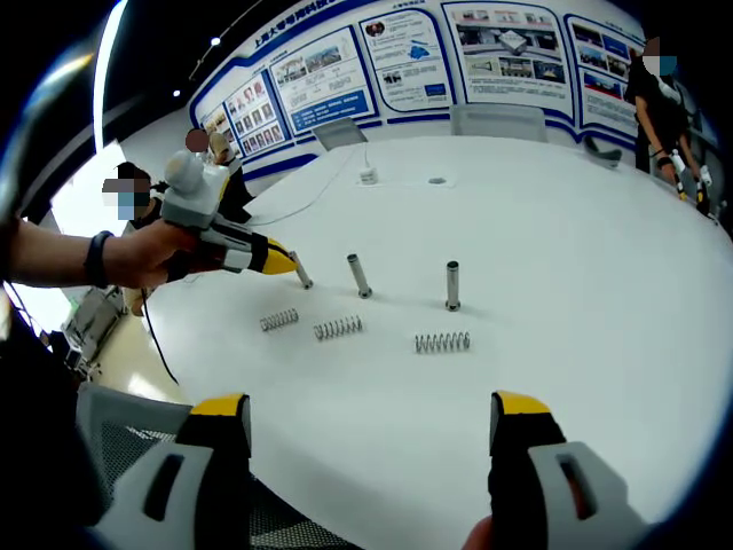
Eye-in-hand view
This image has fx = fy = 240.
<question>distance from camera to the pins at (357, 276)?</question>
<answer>0.270 metres</answer>
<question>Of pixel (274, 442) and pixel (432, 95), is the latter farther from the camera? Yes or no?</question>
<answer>Yes</answer>
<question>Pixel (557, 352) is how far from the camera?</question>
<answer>0.172 metres</answer>
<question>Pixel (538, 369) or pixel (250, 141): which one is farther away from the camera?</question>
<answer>Pixel (250, 141)</answer>
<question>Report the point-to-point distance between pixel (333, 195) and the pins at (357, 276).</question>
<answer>0.382 metres</answer>
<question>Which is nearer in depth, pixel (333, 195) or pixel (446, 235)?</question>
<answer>Pixel (446, 235)</answer>
